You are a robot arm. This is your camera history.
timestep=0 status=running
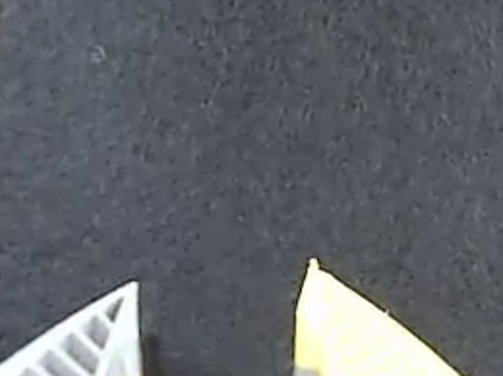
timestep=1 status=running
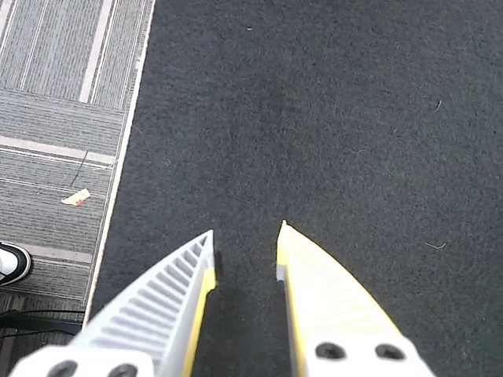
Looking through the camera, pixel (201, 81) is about 7 inches away.
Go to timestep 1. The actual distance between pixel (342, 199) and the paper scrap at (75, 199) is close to 33 inches.
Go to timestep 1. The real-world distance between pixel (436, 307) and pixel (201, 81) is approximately 6 inches.
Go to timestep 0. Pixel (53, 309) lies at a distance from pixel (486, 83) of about 4 inches.
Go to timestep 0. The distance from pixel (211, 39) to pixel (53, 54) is 1 inch.
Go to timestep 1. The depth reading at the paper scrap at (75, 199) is 35 inches.
